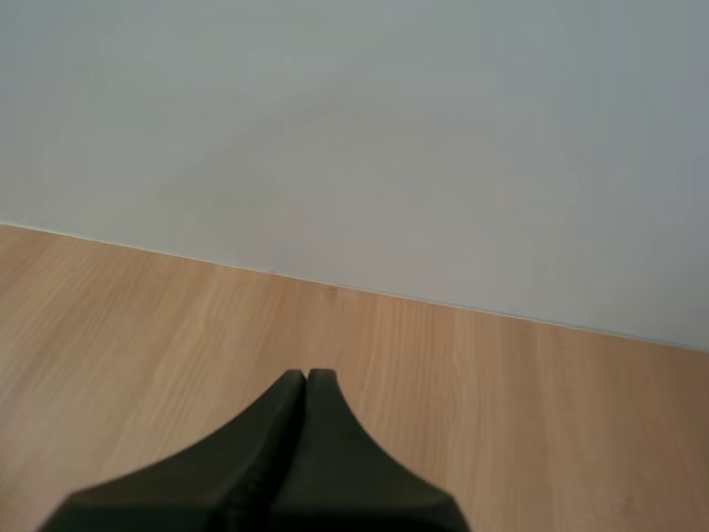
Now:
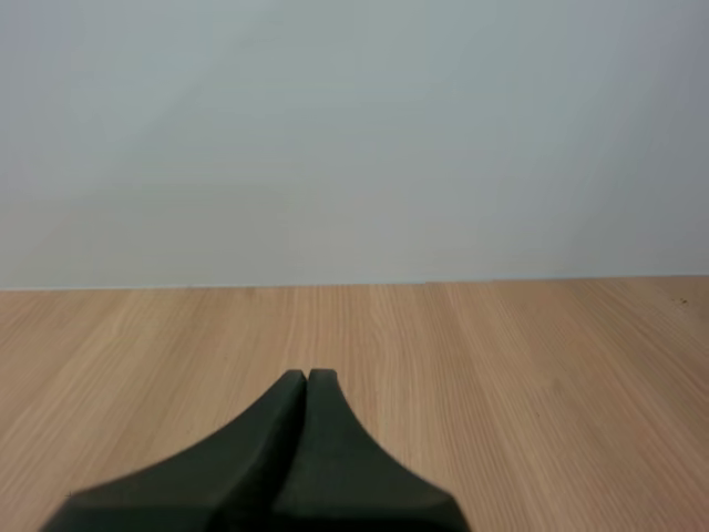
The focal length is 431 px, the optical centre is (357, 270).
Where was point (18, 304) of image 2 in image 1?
[112, 264]
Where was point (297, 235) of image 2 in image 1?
[391, 254]
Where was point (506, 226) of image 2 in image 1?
[626, 290]
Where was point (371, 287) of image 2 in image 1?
[457, 312]
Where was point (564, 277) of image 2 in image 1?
[669, 341]
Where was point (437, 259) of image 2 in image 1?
[534, 301]
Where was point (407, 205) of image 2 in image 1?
[520, 251]
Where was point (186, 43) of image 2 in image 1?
[303, 49]
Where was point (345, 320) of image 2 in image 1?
[425, 358]
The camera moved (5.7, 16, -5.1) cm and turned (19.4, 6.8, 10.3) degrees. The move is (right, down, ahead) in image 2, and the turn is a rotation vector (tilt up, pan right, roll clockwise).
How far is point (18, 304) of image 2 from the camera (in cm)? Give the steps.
Same point in image 1: (112, 264)
Lens distortion: small
Corrected for the turn = (112, 264) rotated by (-19.4, -6.8, -10.3) degrees = (34, 479)
Shift in y = 479 − 304 = 175 px
Pixels from centre = 479 − 270 = 209 px
Depth = (focal length × move down − pixels from centre × move ahead) ÷ shift = (431 × 16 − 209 × (-5.1)) ÷ 175 = (6896 − (-1065.9)) ÷ 175 = 7961.9 ÷ 175 = 45.5 cm
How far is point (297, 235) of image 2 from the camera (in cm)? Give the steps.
Same point in image 1: (391, 254)
Lens distortion: small
Corrected for the turn = (391, 254) rotated by (-19.4, -6.8, -10.3) degrees = (350, 402)
Shift in y = 402 − 235 = 167 px
Pixels from centre = 402 − 270 = 132 px
Depth = (focal length × move down − pixels from centre × move ahead) ÷ shift = (431 × 16 − 132 × (-5.1)) ÷ 167 = (6896 − (-673.2)) ÷ 167 = 7569.2 ÷ 167 = 45.3 cm
